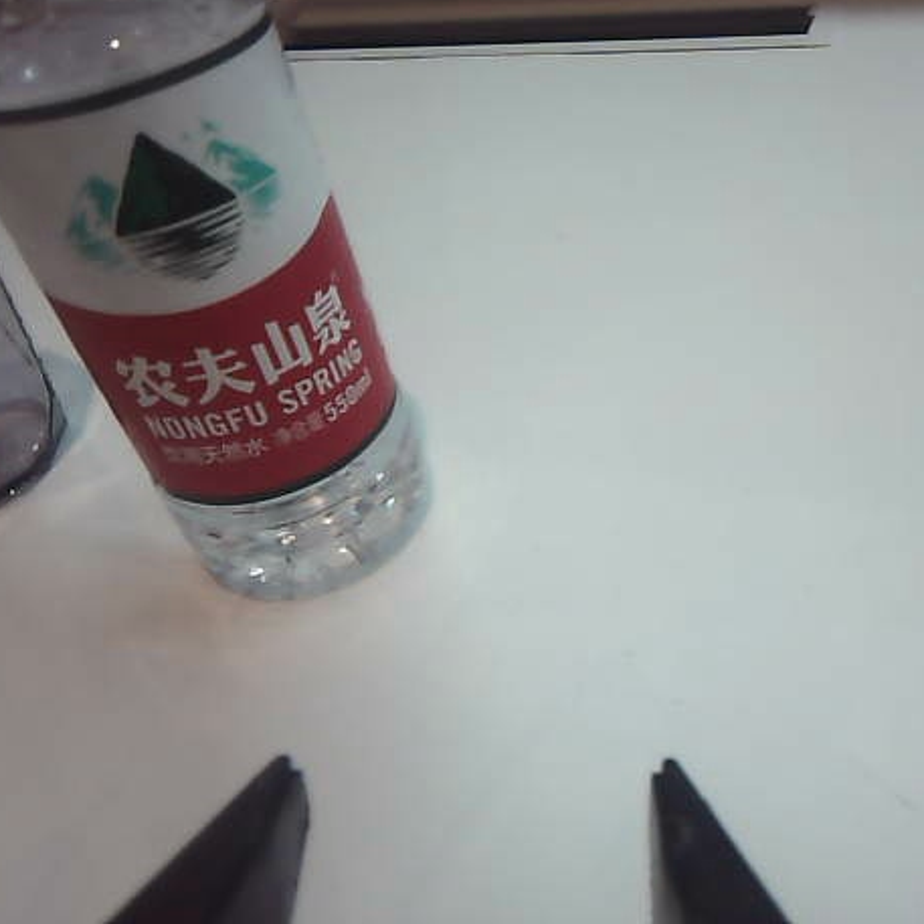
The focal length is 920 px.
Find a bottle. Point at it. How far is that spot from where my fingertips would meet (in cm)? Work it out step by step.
Where the fingertips would meet: at (481, 793), depth: about 9.6 cm
Bottle: at (114, 96), depth: about 15.2 cm
Ahead = object depth - fingertip depth = 15.2 - 9.6 = 5.6 cm
Right of the fingertips: about -6.6 cm
Down from the fingertips: about -9.3 cm
Straight-line distance = sqrt(ahead^2 + right^2 + down^2) = sqrt(5.6^2 + (-6.6)^2 + (-9.3)^2) = 12.7 cm
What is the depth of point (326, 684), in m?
0.21
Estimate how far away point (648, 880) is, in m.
0.17
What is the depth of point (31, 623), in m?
0.24
